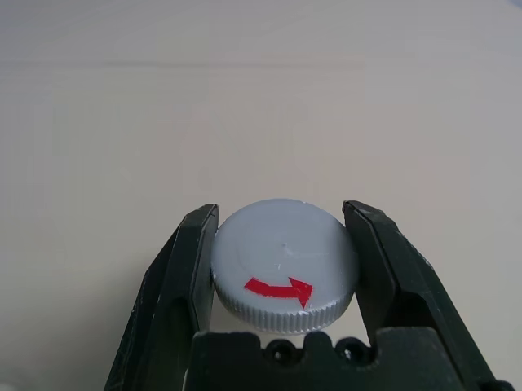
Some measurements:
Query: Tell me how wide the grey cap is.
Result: 4.8 centimeters
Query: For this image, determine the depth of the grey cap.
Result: The grey cap sits about 10.1 centimeters away.
